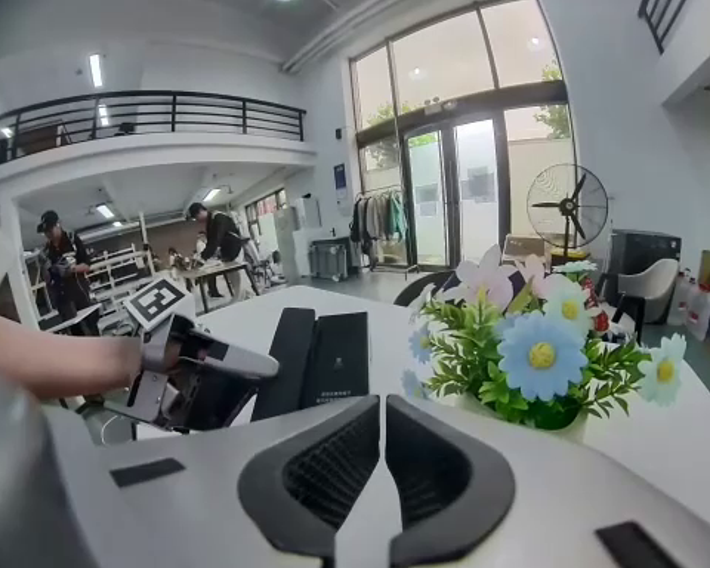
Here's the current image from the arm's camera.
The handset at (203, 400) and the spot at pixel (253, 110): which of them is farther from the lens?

Out of the handset at (203, 400) and the spot at pixel (253, 110), the one further from the camera is the spot at pixel (253, 110).

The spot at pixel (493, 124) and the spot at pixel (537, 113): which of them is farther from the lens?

Out of the spot at pixel (493, 124) and the spot at pixel (537, 113), the one further from the camera is the spot at pixel (493, 124).

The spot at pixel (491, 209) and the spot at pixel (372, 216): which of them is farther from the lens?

Out of the spot at pixel (491, 209) and the spot at pixel (372, 216), the one further from the camera is the spot at pixel (372, 216).

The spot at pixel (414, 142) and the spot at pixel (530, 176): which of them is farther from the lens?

Out of the spot at pixel (414, 142) and the spot at pixel (530, 176), the one further from the camera is the spot at pixel (414, 142).

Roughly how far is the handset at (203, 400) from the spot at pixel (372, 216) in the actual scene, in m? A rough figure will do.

The actual distance between the handset at (203, 400) and the spot at pixel (372, 216) is close to 3.6 m.

